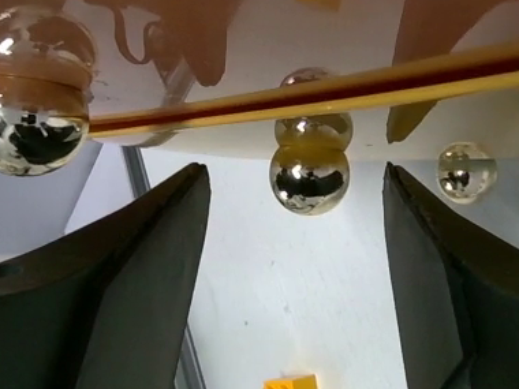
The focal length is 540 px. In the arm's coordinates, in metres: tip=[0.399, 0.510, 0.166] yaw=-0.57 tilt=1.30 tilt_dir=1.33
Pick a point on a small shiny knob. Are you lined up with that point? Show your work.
Small shiny knob: at (25, 123)
Going straight down, the gripper lands at: (296, 178)
Gap right in the picture ≈ 0.006 m (measured parallel to the ground, though from here the point appears left of the landing spot)
Gap up in the picture ≈ 0.002 m
Picture right, in the arm's axes = (cos(yaw), sin(yaw)) = (cos(-0.57), sin(-0.57)) = (0.842, -0.540)
Picture up, in the arm's axes = (-sin(yaw), cos(yaw)) = (0.540, 0.842)
Move = gap right · picture right + gap up · picture up = 0.006 · (0.842, -0.540) + 0.002 · (0.540, 0.842) = (0.006, -0.002) m
Goal = tip + move = (0.399, 0.510) + (0.006, -0.002) = (0.405, 0.508) m
Distance to move = √(0.006² + (-0.002)²) = 0.006 m
Lined up (within 0.02 m)? 0.006 < 0.02, so yes
